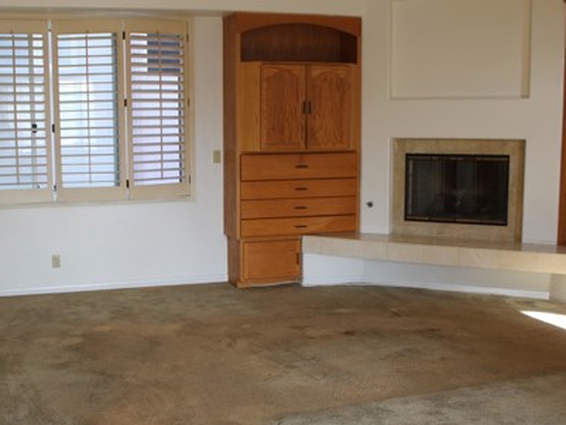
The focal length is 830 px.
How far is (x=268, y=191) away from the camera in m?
6.76

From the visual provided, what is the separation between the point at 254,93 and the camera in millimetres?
6603

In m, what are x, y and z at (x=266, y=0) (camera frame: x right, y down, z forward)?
(-0.13, -1.64, 6.51)

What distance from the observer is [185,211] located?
6.87 meters

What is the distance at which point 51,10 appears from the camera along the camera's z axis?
6.14 m

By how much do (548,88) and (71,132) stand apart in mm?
3643

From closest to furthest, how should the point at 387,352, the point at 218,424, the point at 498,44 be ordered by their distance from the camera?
the point at 218,424 < the point at 387,352 < the point at 498,44

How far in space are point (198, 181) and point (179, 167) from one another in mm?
196

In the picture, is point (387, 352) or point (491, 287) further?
point (491, 287)

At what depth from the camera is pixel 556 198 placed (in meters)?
6.41

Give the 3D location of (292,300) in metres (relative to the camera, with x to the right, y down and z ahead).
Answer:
(0.07, 0.67, 6.37)

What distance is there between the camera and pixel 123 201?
21.8 feet

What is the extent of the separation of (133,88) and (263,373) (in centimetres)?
291

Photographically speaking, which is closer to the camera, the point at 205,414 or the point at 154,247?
the point at 205,414

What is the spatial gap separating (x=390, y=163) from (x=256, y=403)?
10.7 ft

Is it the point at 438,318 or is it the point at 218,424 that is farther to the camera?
the point at 438,318

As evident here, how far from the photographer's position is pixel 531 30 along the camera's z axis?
251 inches

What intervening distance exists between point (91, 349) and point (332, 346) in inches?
58.3

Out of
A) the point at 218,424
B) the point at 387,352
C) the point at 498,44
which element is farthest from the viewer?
the point at 498,44

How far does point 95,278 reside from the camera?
262 inches

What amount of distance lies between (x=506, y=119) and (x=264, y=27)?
2049 mm

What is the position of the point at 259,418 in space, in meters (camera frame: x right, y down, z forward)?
(-0.11, 0.97, 3.90)

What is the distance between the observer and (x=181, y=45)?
669cm
